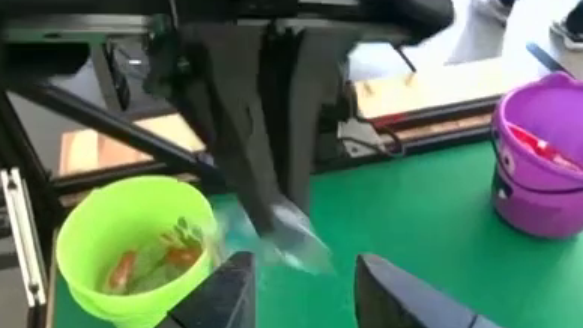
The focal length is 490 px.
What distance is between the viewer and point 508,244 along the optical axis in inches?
22.66

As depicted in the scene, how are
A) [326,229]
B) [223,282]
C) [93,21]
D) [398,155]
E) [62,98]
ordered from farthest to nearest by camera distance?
[398,155]
[326,229]
[62,98]
[93,21]
[223,282]

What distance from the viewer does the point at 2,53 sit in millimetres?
164

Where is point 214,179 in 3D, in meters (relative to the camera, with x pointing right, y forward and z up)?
(-0.099, 0.623, -0.021)

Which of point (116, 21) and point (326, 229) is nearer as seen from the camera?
point (116, 21)

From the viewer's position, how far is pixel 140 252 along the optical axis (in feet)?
1.705

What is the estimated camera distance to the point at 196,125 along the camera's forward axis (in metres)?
0.188

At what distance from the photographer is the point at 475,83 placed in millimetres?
793

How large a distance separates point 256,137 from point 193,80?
33 millimetres

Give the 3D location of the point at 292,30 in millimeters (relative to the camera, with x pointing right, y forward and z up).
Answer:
(0, 186, 49)

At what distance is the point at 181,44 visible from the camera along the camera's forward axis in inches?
6.34

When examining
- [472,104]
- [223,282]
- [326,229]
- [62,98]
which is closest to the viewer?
[223,282]

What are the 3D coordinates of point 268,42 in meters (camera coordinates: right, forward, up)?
(-0.009, 0.193, 0.046)

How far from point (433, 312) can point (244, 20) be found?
12.7 cm

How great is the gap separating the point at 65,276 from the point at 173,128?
36.3cm

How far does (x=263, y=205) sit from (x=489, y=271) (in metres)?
0.453

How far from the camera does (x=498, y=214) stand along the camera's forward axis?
1.996 ft

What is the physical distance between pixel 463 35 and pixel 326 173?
2171mm

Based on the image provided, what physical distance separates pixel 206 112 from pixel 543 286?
491 millimetres

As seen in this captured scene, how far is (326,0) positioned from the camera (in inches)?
7.73

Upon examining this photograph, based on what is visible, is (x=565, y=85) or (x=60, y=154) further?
(x=60, y=154)

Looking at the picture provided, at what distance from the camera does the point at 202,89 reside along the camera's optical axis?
0.180m

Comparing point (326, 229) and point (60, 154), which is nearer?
point (326, 229)
